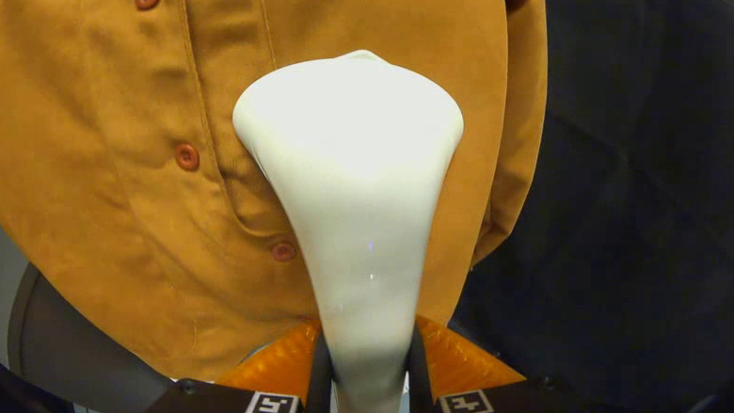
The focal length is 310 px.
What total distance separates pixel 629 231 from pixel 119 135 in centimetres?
66.8

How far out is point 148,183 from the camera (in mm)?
133

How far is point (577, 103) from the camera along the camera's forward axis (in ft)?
1.464

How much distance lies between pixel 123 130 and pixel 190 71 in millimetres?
49

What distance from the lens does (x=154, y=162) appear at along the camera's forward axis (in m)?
0.127

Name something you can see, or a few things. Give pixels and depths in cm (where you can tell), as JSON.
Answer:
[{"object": "white garment steamer", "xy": [356, 187]}, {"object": "hanging sleeve", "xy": [520, 74]}, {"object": "mustard-brown shirt", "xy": [158, 119], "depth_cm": 11.5}]

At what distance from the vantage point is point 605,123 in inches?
16.01

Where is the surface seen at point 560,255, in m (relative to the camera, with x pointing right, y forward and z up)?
(0.419, 0.569, -0.129)

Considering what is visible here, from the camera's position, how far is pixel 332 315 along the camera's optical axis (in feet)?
0.357

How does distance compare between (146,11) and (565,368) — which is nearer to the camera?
(146,11)

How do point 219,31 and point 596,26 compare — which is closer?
point 219,31

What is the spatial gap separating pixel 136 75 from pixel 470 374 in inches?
7.71

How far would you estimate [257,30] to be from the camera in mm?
106

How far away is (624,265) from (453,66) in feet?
1.843

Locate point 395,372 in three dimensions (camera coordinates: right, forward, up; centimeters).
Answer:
(1.1, 10.8, -7.8)

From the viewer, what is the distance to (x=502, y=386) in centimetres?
7.0

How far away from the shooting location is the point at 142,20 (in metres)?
0.084

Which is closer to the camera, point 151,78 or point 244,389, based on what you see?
point 244,389
